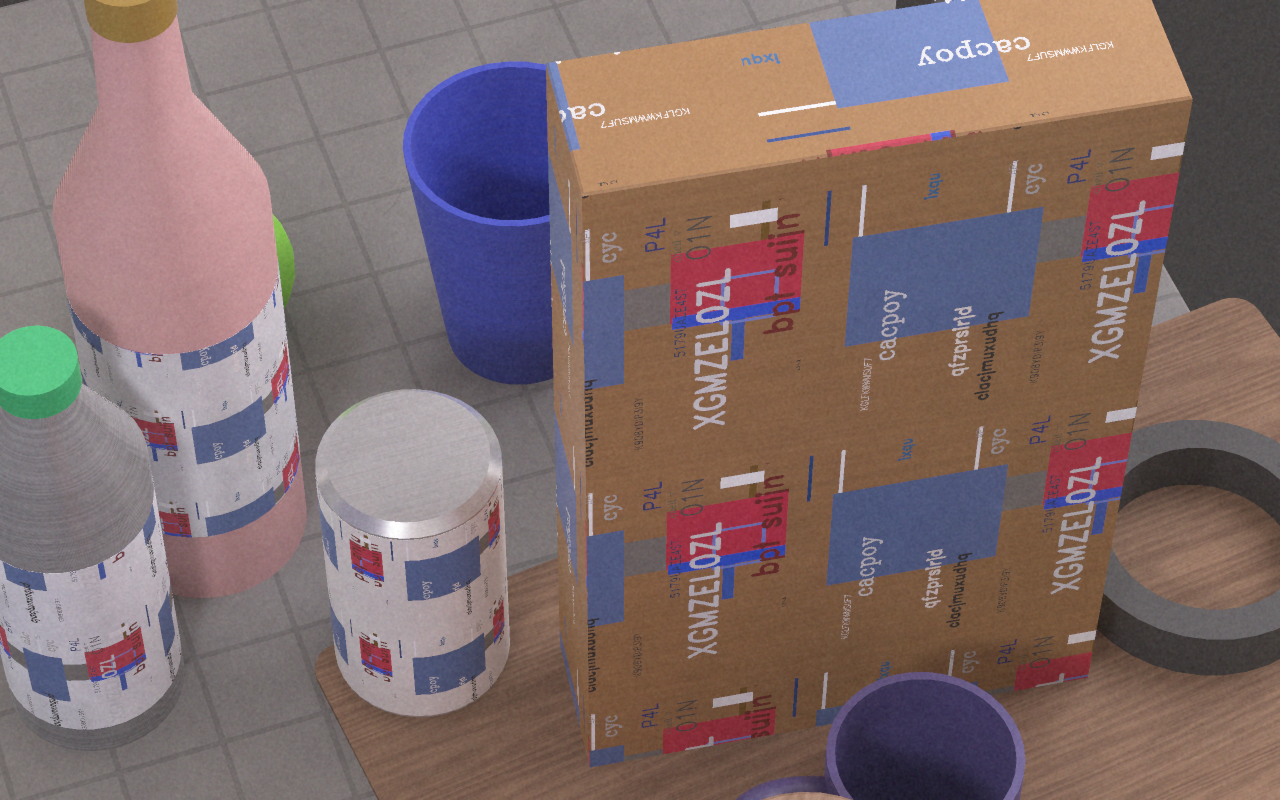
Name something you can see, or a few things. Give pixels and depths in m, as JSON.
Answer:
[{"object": "cup", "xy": [491, 175], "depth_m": 1.458}, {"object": "can", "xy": [415, 551], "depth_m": 1.278}]

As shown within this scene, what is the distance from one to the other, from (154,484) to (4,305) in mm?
179

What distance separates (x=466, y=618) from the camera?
4.335ft

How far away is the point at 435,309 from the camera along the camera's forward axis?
1.491 m

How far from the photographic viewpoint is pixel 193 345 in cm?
128.3

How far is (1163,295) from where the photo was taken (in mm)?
1497

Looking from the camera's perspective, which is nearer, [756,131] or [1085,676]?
[756,131]

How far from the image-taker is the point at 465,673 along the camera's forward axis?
1.348m

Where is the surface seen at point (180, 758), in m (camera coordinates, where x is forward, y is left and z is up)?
(1.358, 0.171, -0.133)

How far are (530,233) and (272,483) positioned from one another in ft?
0.442

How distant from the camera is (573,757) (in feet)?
4.448

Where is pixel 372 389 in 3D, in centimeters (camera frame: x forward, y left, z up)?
(146.5, 10.7, 0.4)

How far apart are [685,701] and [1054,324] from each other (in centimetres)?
22.3

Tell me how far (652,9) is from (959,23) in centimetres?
46.6

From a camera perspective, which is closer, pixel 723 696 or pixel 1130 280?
pixel 1130 280

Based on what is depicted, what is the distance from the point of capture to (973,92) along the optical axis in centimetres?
112.4

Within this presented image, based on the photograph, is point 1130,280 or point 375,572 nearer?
point 1130,280

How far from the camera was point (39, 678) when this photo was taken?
4.351 ft
